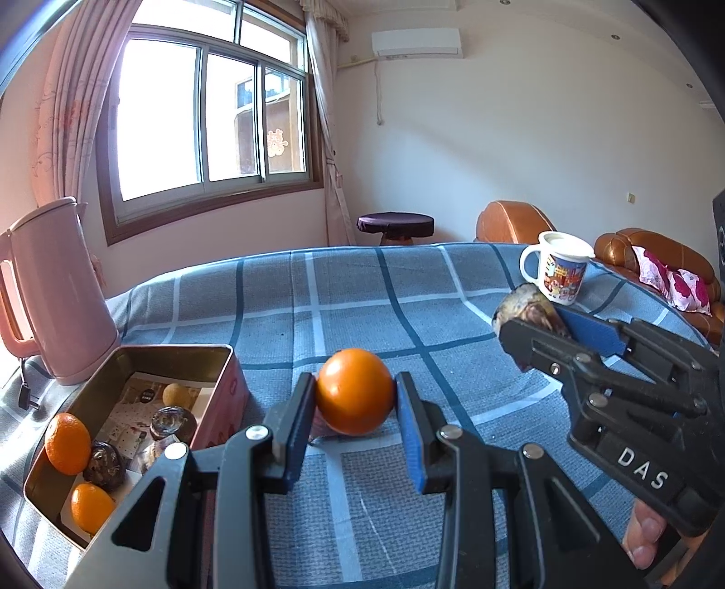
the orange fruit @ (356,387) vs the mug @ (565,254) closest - the orange fruit
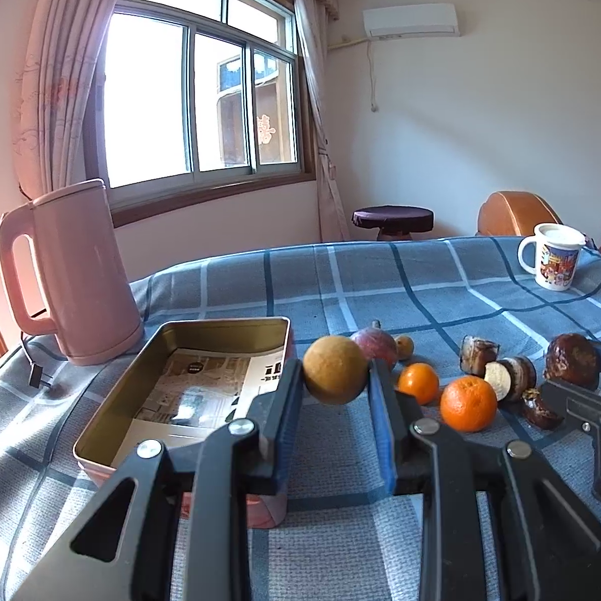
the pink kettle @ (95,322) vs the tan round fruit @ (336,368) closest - the tan round fruit
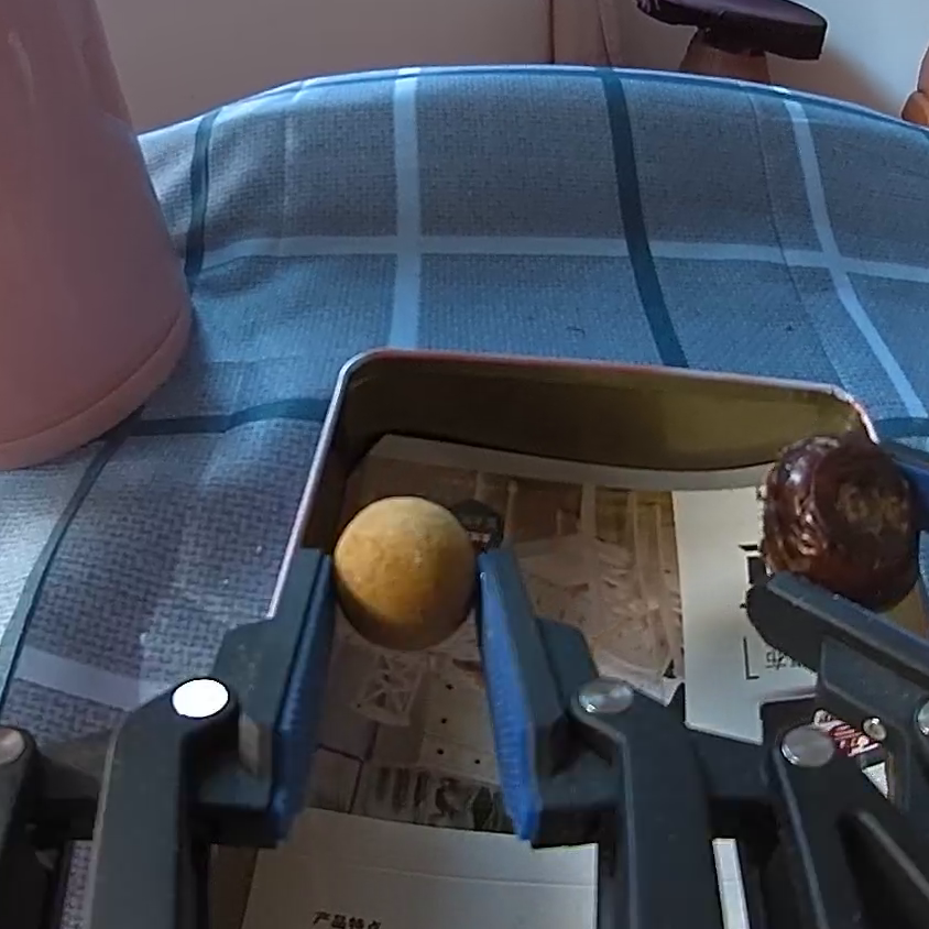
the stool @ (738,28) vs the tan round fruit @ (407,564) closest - the tan round fruit
